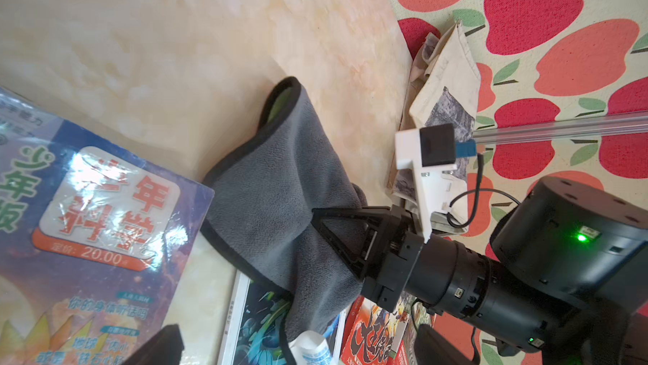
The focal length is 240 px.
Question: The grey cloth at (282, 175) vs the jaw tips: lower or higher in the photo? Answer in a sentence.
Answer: In the photo, the grey cloth at (282, 175) appears higher than the jaw tips.

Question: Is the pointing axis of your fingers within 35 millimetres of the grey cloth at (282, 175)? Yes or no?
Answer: Yes.

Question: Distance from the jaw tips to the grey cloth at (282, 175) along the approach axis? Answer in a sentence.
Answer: Depth-wise, along the approach, the grey cloth at (282, 175) lies in front of the fingers by 128 millimetres.

